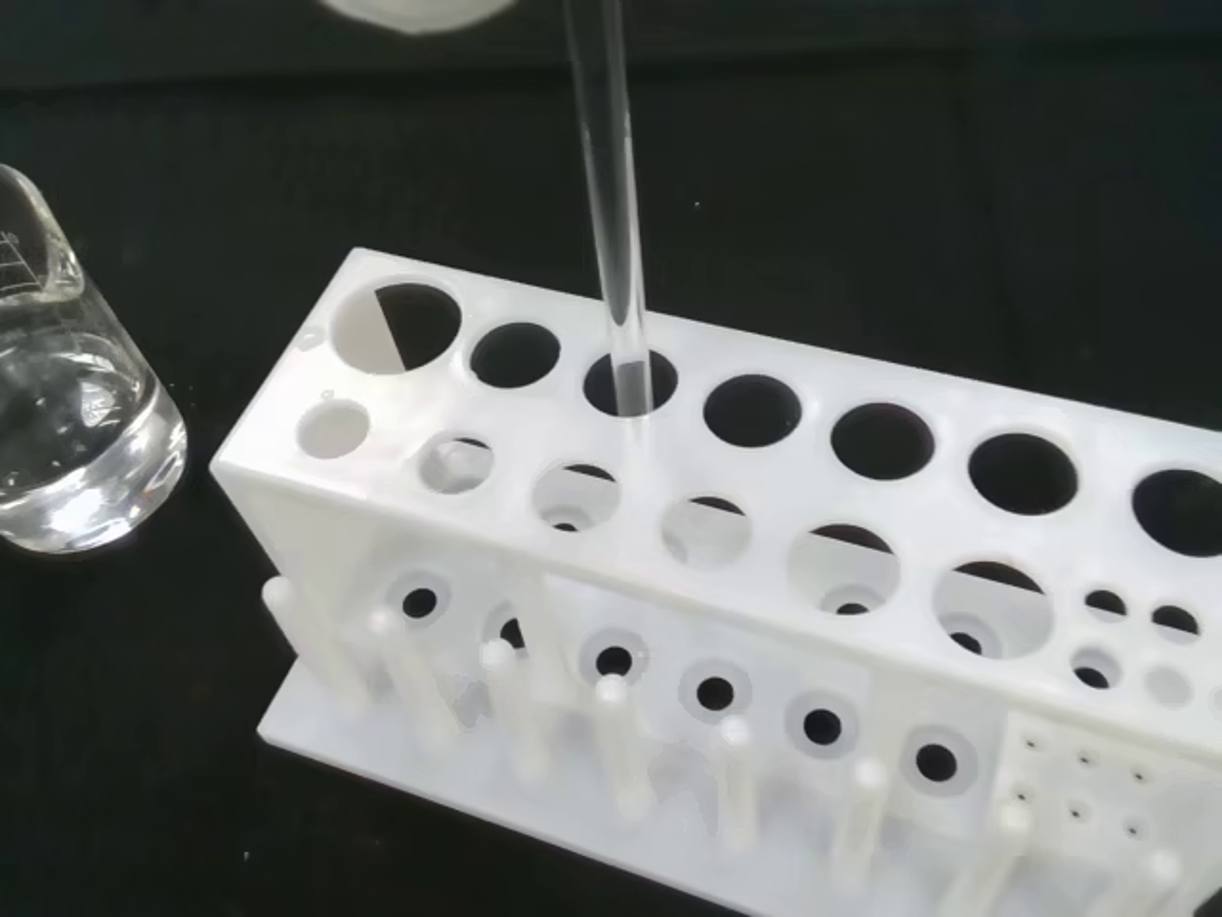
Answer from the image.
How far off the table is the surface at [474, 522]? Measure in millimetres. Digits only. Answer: 88
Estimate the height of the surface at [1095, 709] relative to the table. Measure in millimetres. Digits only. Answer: 89
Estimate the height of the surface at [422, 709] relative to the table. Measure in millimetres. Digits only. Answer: 30
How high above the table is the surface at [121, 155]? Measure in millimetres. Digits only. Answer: 0
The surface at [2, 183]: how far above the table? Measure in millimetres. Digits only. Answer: 92
